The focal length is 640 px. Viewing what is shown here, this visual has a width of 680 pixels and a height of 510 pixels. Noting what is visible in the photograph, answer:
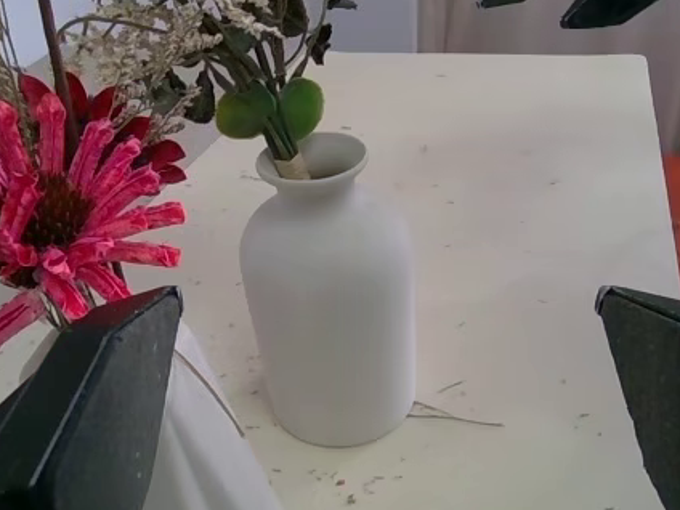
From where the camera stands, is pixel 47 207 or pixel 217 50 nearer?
pixel 47 207

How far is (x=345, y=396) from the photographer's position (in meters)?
0.29

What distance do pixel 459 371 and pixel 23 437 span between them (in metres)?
0.30

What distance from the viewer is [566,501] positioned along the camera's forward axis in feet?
0.89

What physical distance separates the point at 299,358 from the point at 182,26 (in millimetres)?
149

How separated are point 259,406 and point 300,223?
0.12 m

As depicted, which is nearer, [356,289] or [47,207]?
[47,207]

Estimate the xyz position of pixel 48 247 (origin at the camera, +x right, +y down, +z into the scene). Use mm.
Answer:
(-60, -1, 128)

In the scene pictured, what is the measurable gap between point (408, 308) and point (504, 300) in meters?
0.12

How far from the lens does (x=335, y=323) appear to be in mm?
262

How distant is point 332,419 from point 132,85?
0.626 feet

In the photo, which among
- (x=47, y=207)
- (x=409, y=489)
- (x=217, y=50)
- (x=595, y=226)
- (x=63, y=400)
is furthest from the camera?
(x=595, y=226)

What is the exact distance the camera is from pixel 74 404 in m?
0.07

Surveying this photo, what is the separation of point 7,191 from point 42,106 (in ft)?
0.07

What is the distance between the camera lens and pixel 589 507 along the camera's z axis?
268 millimetres

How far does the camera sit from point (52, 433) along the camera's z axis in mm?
62

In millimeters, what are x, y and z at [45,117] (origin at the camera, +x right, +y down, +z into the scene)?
(-65, -30, 138)

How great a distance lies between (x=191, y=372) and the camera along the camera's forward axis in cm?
15.9

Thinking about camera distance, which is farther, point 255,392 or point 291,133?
point 255,392

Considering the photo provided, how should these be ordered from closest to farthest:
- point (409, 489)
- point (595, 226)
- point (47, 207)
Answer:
point (47, 207)
point (409, 489)
point (595, 226)

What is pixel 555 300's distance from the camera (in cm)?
38.1

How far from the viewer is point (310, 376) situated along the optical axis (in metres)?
0.28

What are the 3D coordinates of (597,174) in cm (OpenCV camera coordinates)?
(20.4, -6.4, 50.5)
